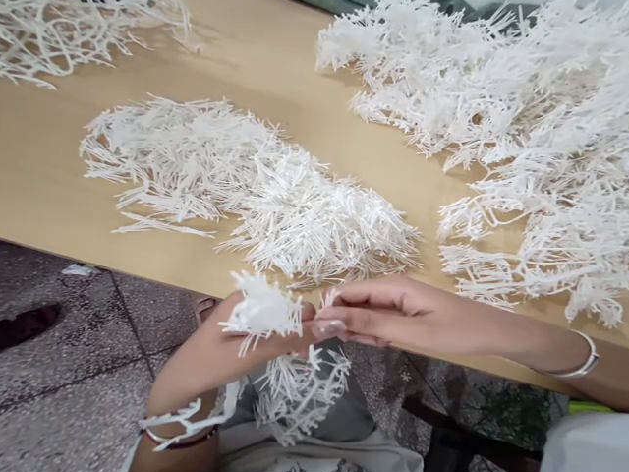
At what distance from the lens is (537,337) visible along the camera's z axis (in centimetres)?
16.2

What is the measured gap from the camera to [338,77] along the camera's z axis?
0.415 meters

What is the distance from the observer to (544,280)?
11.24 inches

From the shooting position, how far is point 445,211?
29.9cm

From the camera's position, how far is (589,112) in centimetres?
30.3

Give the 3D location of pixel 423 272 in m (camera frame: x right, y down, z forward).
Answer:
(0.104, 0.046, 0.284)

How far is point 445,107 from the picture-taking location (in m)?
0.352

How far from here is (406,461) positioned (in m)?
0.313

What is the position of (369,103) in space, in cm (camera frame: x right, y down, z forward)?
(6.6, -20.6, 37.7)

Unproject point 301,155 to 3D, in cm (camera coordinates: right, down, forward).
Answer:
(-1.1, -9.5, 28.8)

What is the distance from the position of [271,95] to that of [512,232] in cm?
34.6

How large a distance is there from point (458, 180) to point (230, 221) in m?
0.265

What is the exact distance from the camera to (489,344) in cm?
15.5

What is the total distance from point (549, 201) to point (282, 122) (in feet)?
1.035

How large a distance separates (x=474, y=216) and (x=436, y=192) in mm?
57

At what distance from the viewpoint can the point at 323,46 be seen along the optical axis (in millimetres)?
397

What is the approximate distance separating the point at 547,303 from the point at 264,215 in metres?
0.295
